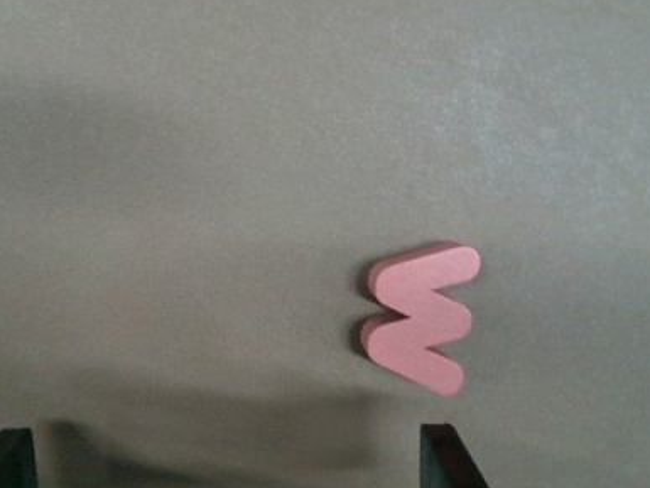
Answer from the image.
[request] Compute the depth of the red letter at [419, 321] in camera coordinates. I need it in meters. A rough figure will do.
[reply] About 0.16 meters
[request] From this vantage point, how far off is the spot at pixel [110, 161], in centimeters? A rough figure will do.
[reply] About 15 centimeters
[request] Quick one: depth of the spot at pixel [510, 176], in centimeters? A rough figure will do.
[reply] About 17 centimeters
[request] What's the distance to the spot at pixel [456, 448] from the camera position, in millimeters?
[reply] About 139 millimeters
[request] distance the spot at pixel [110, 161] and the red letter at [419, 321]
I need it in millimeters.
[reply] About 82 millimeters
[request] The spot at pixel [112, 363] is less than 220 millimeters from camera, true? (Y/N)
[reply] Y
